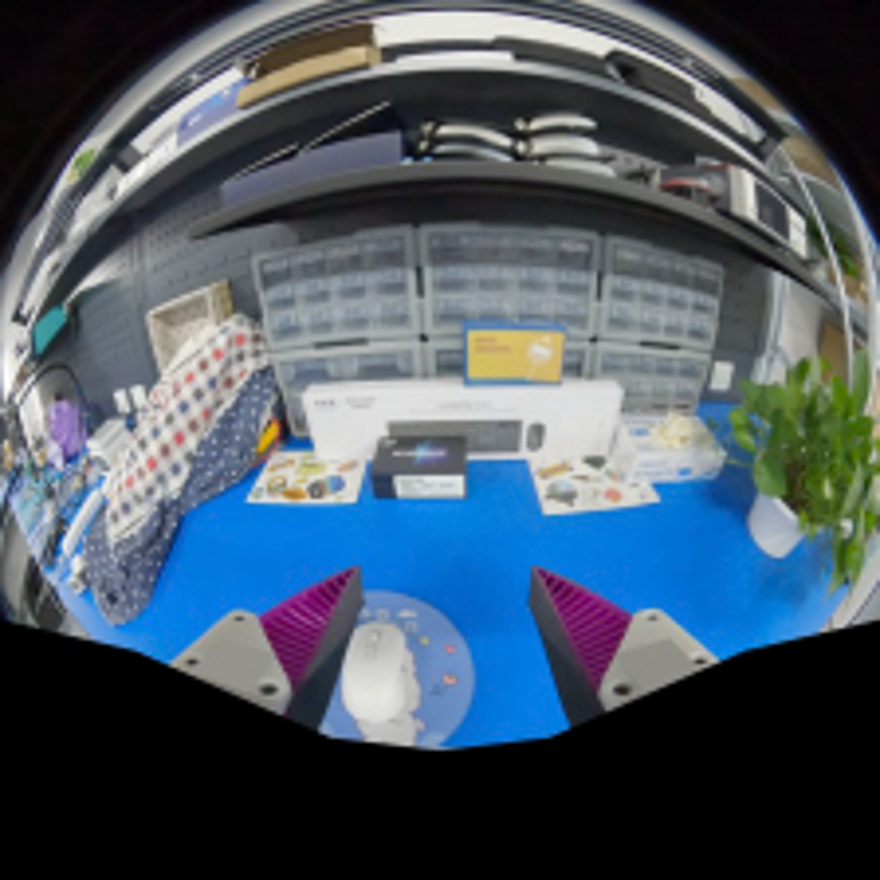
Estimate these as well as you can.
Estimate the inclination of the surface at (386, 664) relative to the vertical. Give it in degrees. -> 86
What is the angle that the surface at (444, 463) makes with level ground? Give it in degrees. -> 5
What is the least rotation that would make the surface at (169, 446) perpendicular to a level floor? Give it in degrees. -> 16
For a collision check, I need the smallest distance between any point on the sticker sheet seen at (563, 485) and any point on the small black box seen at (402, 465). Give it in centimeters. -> 10.9
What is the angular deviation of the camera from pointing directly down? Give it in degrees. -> 56
